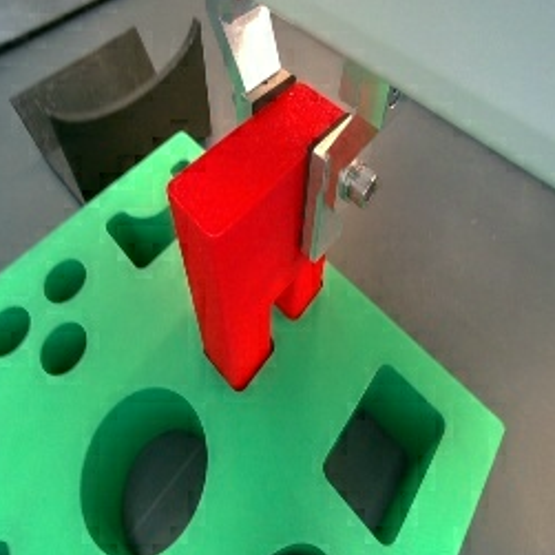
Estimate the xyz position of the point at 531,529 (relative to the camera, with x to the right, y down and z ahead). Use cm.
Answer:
(13.6, 10.2, 18.7)

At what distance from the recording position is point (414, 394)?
0.555ft

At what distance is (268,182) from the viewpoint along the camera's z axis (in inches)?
4.44

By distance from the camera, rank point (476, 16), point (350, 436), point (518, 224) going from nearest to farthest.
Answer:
point (476, 16) < point (350, 436) < point (518, 224)

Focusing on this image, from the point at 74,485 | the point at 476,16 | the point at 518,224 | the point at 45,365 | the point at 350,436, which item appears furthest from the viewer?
the point at 518,224

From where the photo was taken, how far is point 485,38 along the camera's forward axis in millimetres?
62

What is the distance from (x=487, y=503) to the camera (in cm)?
19.2

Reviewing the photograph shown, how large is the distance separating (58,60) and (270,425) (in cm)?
37.7

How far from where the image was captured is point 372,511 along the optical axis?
0.609 feet

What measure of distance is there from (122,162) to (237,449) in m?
0.193

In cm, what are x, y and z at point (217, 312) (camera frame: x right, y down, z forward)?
(-2.2, 1.0, 12.6)

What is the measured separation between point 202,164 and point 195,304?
0.141 ft

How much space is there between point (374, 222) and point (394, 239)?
0.019 meters

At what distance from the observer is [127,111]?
244 millimetres

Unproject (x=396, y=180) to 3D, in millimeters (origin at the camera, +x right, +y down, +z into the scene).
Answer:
(103, -63, 300)

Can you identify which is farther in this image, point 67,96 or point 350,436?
point 67,96

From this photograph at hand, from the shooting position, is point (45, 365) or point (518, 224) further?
point (518, 224)

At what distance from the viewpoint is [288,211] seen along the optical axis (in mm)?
125

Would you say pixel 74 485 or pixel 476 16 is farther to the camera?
pixel 74 485

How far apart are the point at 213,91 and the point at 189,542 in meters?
0.305

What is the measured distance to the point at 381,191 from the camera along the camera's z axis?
293mm

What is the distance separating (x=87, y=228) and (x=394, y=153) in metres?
0.254

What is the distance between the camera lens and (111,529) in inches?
6.27
